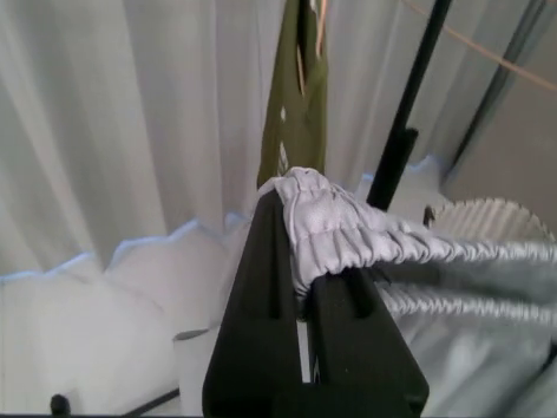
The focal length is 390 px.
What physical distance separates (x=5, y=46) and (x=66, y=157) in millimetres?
308

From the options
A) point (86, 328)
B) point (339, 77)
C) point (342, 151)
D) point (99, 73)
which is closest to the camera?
point (99, 73)

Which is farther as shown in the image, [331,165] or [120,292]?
[331,165]

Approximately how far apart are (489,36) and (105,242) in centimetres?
158.8

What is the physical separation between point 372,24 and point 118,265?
115.5 centimetres

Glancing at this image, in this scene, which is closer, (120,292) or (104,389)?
(104,389)

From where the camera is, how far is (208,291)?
1.255m

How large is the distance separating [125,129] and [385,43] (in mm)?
879

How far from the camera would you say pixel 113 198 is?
121.6 centimetres

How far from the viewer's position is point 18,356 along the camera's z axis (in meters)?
1.034

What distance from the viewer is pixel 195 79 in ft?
3.488

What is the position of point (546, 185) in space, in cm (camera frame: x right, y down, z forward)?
(95.9, -8.2, 142.0)

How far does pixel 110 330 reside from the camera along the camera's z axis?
44.14 inches

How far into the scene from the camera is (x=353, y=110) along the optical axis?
56.82 inches

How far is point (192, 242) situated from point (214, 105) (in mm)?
535

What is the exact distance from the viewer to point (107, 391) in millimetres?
991

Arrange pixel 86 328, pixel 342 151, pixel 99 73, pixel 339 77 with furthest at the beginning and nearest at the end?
pixel 342 151 → pixel 339 77 → pixel 86 328 → pixel 99 73

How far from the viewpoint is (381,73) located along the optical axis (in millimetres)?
1369

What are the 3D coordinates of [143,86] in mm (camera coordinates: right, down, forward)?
(-361, -327, 1007)

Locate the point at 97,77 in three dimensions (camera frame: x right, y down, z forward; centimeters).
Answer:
(-46.0, -33.5, 94.9)

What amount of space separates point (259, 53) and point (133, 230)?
0.735m

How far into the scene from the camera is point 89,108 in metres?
0.992

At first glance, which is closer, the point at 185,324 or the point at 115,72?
the point at 115,72
